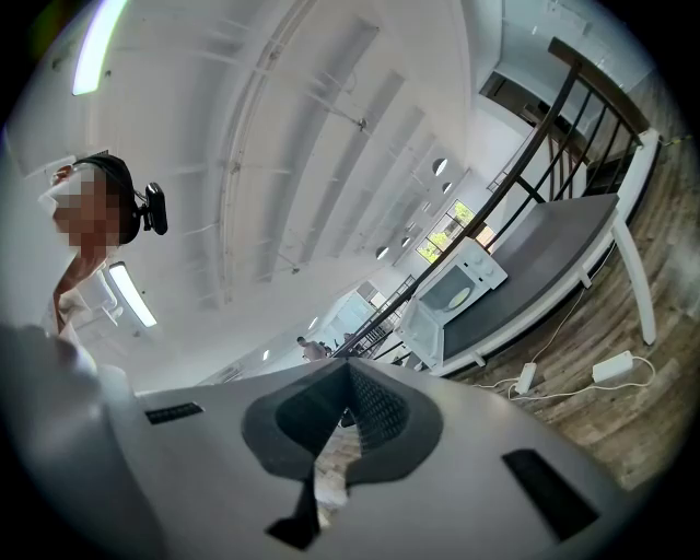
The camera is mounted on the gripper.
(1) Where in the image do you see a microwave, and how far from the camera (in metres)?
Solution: x=459, y=287, 0.9 m
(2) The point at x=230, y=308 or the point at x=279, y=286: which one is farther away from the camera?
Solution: the point at x=279, y=286
